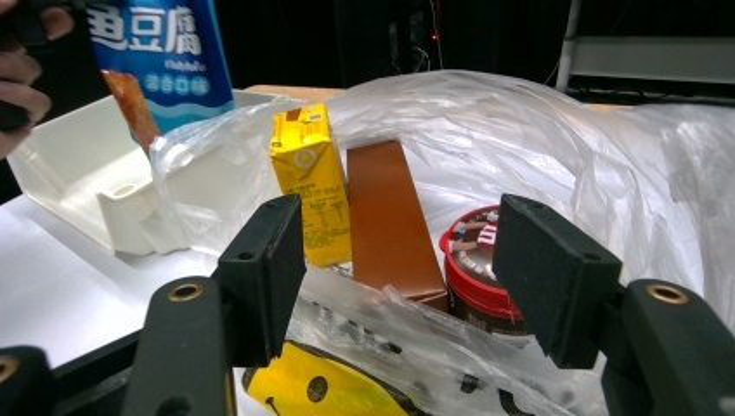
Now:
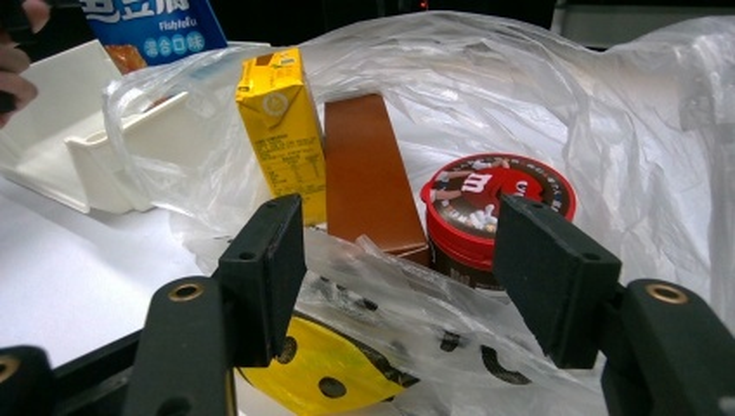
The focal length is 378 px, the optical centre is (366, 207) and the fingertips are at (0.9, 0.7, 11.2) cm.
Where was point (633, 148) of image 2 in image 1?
[636, 200]
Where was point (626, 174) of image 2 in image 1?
[630, 227]
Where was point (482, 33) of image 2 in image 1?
[493, 90]
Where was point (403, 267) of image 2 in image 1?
[425, 314]
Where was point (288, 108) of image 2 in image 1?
[316, 161]
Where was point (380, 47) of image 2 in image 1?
[398, 100]
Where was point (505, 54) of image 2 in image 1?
[515, 109]
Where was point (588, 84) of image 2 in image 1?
[593, 138]
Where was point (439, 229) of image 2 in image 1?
[458, 279]
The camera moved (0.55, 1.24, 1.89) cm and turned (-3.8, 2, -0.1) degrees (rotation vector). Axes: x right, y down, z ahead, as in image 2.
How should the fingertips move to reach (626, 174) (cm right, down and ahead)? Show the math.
Same point in image 1: (630, 227)
Lens distortion: small
With the camera's turn undone = (630, 227) rotated by (3.8, -2, 0.1) degrees = (610, 202)
Parallax in y = 202 - 174 = 28 px
Pixels from centre = 202 - 207 = -5 px
Depth = (focal length * move down - pixels from centre * move ahead) / parallax = (378 * 1.24 - (-5) * 1.89) / 28 = (468.72 - (-9.45)) / 28 = 478.17 / 28 = 17.1 cm
Right of the camera = (x - centre x) * depth / focal length = (626 - 366) * 17.1 / 378 = 11.8 cm
Down from the camera = (y - centre y) * depth / focal length = (174 - 207) * 17.1 / 378 = -1.5 cm
Offset = (right, down, depth) - fingertips = (11.8, -1.5, 17.1) - (0.9, 0.7, 11.2) = (10.9, -2.2, 5.9) cm
If I closed now, would that point be between the fingertips? no
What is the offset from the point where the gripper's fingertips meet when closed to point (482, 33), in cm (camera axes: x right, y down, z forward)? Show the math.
Same point in image 1: (493, 90)
Lens distortion: small
With the camera's turn undone = (493, 90) rotated by (3.8, -2, 0.1) degrees = (481, 64)
Parallax in y = 64 - 33 = 31 px
Pixels from centre = 64 - 207 = -143 px
Depth = (focal length * move down - pixels from centre * move ahead) / parallax = (378 * 1.24 - (-143) * 1.89) / 31 = (468.72 - (-270.27)) / 31 = 738.99 / 31 = 23.8 cm
Right of the camera ~ 7.4 cm
Down from the camera ~ -11.1 cm
Offset = (right, down, depth) - fingertips = (7.4, -11.1, 23.8) - (0.9, 0.7, 11.2) = (6.5, -11.8, 12.6) cm
If I closed now, would that point be between the fingertips? no
